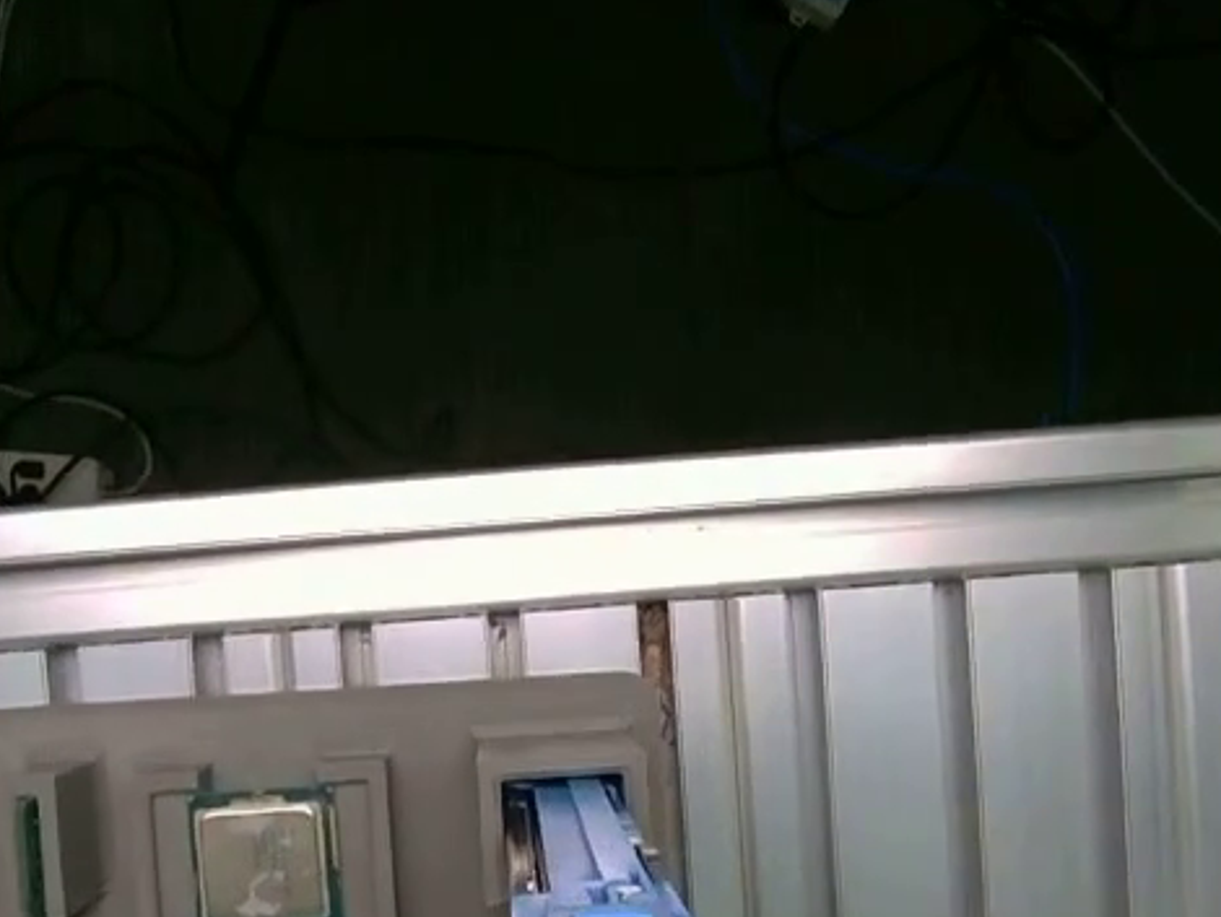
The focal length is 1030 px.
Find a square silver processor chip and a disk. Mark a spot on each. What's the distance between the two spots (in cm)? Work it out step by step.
Square silver processor chip: at (263, 863), depth ~ 25.6 cm
Disk: at (588, 874), depth ~ 16.1 cm
Offset across the image ~ 7.7 cm
Depth offset = 25.6 - 16.1 = 9.5 cm
Distance = sqrt(offset across the image**2 + depth offset**2) = sqrt(7.7**2 + 9.5**2) = 12.2 cm
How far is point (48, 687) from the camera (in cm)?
27.4
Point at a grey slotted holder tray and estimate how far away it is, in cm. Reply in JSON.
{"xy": [435, 720], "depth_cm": 26.8}
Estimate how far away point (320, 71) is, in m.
1.086
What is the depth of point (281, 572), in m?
0.275
